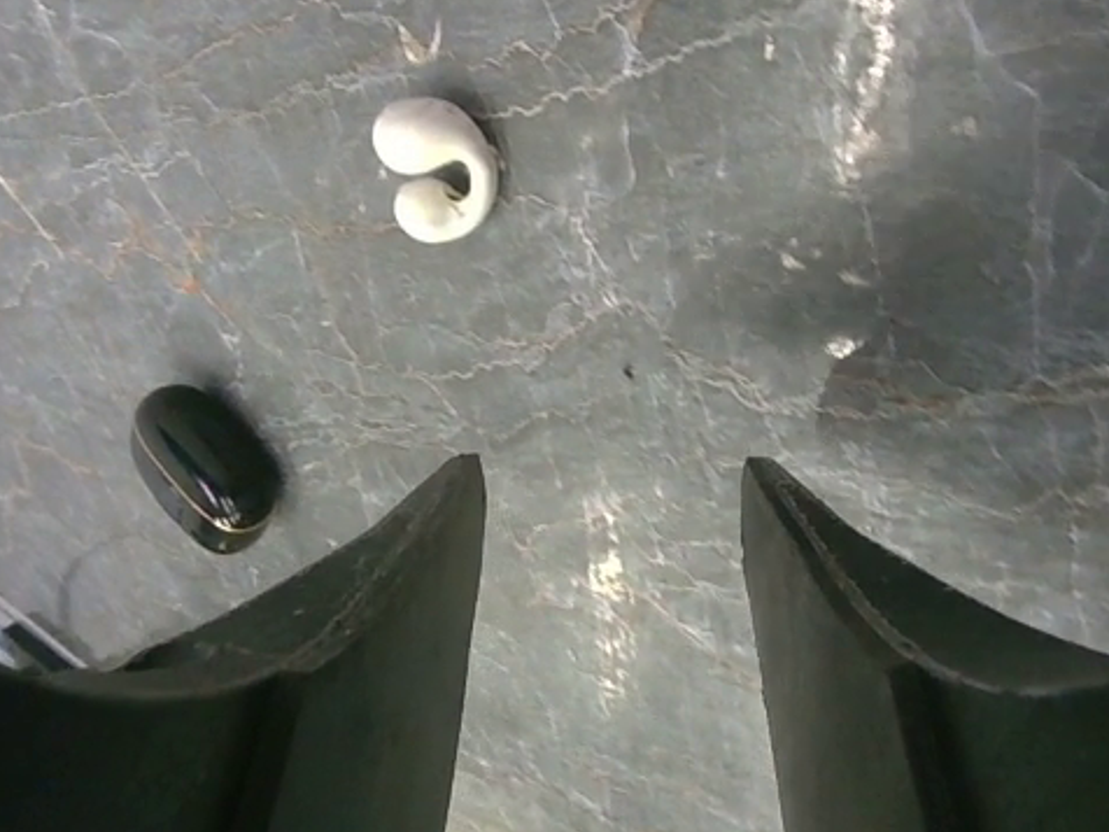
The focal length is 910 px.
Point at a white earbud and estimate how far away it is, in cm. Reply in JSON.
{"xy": [425, 134], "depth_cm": 16.5}
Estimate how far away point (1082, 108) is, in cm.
11.3
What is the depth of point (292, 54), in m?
0.194
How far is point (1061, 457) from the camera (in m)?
0.134
